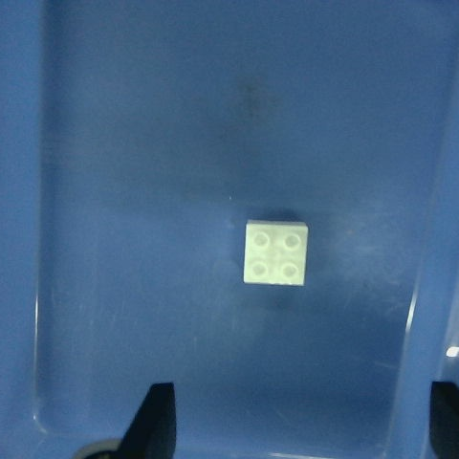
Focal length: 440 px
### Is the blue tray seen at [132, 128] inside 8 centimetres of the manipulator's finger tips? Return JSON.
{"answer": false}

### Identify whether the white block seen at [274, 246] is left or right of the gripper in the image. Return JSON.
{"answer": "left"}

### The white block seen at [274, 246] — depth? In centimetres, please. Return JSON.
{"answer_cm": 24.6}

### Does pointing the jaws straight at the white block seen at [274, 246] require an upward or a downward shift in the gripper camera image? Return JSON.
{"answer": "up"}

